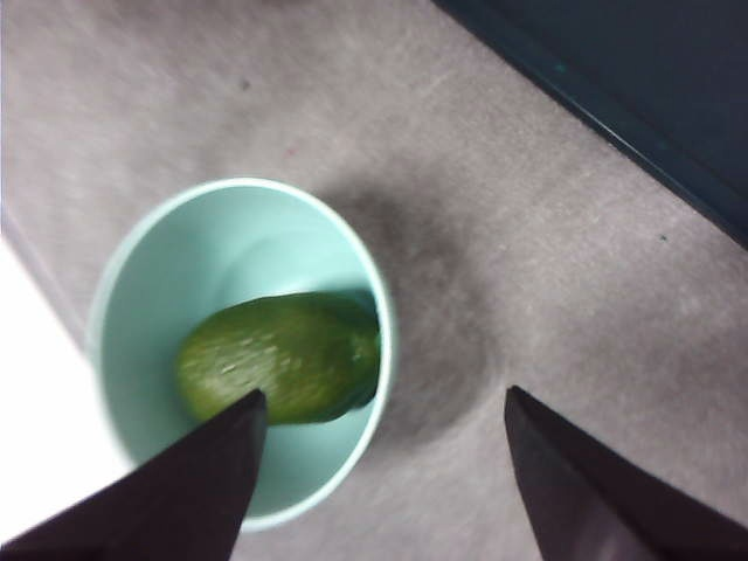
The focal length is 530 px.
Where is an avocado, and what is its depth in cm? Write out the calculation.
Pixel: (282, 357)
Edge pixels: (273, 296), (282, 425)
Size in the image = √((282 − 273)² + (425 − 296)²) = 129 px
Physical size ≈ 4.7 cm
Distance = focal length × physical size ÷ size in the image = 530 × 4.7 ÷ 129 = 19.3 cm
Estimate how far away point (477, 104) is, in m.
0.219
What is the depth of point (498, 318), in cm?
20.9
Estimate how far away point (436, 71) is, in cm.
22.6
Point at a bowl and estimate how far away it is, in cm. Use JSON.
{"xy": [153, 258], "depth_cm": 20.4}
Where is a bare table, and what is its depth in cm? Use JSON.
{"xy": [491, 210], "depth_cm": 21.4}
